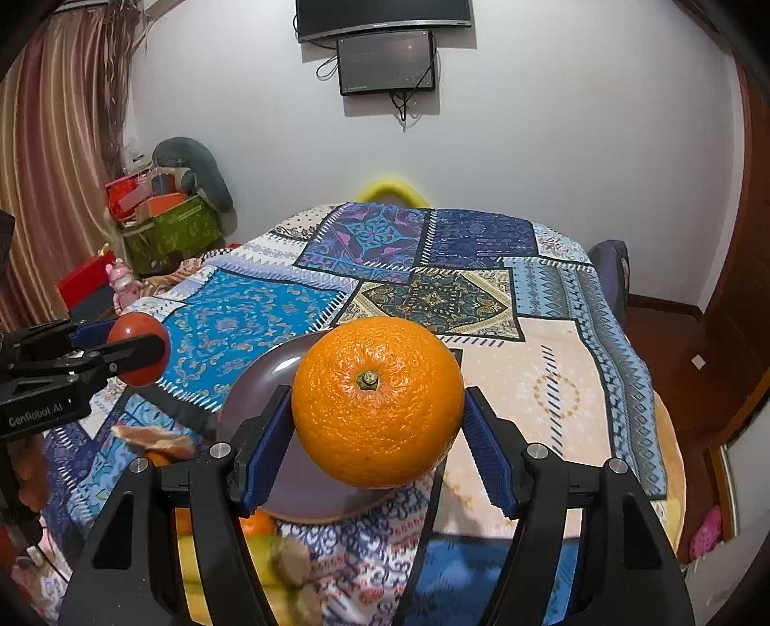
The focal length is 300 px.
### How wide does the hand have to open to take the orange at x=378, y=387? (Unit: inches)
2.3 in.

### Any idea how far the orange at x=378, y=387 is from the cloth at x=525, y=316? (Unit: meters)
0.359 m.

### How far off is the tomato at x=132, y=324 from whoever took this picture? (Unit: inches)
5.4 in.

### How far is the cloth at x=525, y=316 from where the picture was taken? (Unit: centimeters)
38.2 cm.

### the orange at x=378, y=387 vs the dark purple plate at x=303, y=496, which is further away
The dark purple plate.

